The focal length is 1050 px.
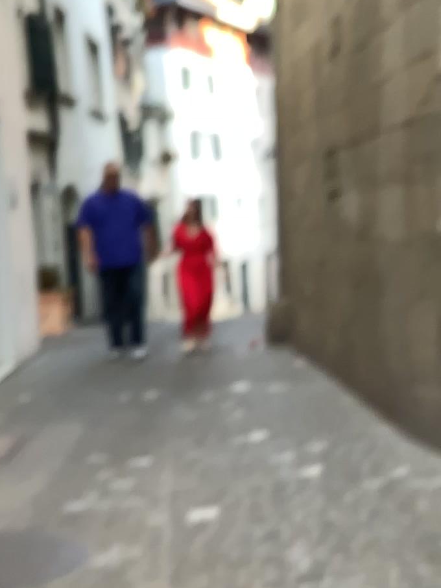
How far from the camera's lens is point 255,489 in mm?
4559

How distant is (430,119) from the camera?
15.7 ft

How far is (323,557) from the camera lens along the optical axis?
3570 millimetres

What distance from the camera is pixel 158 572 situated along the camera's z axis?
11.8 feet

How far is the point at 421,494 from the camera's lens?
4.18 meters

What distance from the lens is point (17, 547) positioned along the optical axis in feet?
13.0

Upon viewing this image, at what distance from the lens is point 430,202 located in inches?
188
